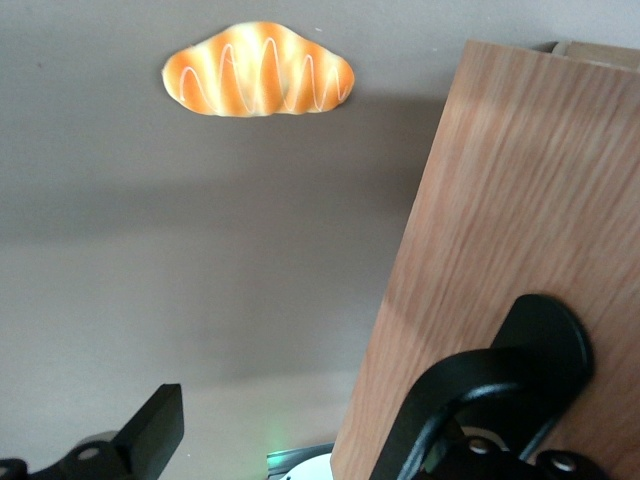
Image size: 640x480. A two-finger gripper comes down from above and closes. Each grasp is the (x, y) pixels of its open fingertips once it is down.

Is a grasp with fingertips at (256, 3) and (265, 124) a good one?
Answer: Yes

